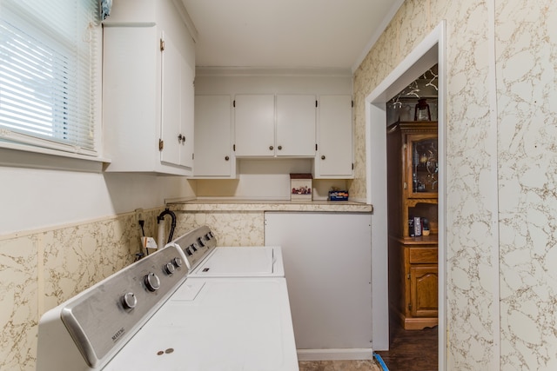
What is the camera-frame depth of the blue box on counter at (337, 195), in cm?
271.1
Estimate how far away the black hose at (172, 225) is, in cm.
173.7
